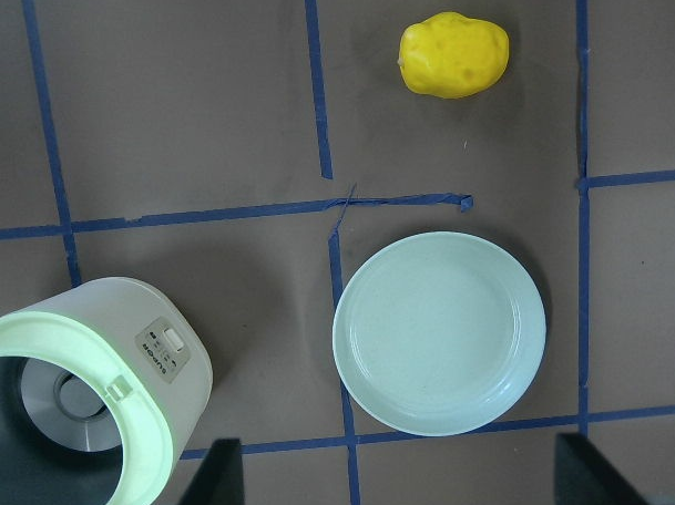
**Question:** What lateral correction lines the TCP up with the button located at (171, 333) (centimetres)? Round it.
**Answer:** left: 17

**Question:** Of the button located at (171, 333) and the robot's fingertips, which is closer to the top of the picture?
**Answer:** the button located at (171, 333)

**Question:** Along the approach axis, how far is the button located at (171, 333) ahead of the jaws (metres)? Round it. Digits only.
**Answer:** 0.26

